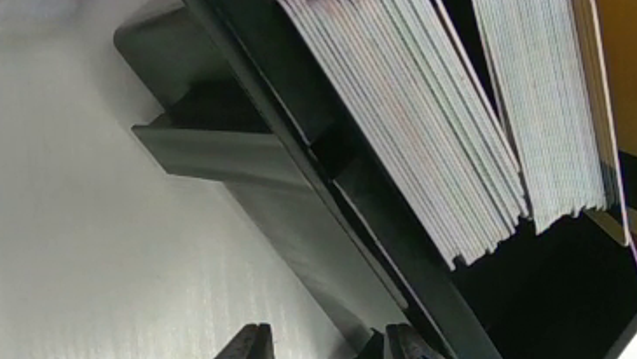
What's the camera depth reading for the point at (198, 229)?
Around 183 mm.

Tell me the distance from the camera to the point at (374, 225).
About 114 mm from the camera.

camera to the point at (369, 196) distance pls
I'd estimate 112 mm.

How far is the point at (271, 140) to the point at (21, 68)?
Somewhere around 74 mm.

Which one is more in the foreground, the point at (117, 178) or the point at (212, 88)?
The point at (212, 88) is closer to the camera.

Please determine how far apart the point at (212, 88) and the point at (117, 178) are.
Around 46 mm, point to point.

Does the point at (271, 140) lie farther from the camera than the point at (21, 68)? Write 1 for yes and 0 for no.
0

